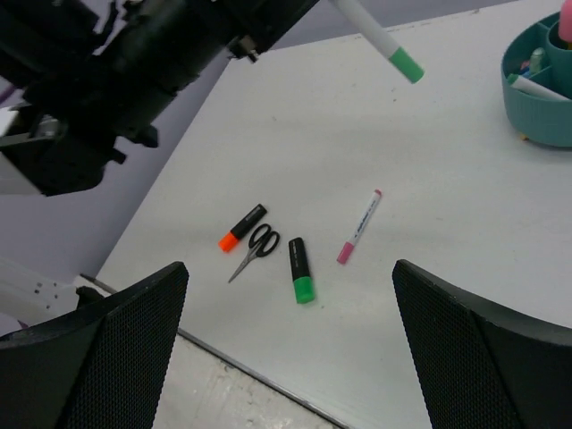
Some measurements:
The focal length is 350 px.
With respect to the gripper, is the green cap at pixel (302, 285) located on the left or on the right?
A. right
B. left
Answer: A
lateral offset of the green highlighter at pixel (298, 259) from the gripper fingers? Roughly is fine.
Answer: Right by 1 cm.
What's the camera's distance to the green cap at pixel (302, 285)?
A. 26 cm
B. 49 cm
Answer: B
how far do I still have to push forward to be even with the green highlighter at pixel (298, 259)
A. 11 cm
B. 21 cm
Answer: B
